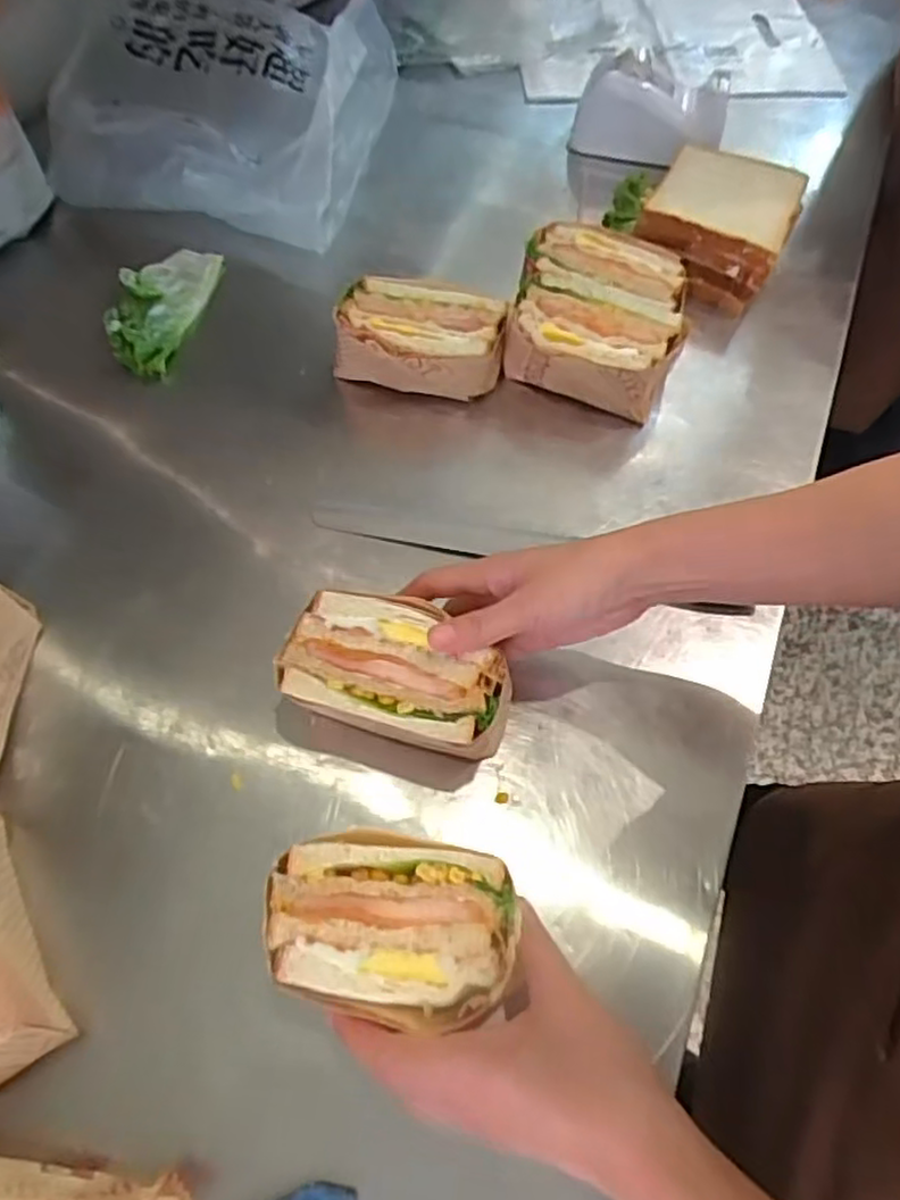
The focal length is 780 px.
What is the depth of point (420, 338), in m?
0.568
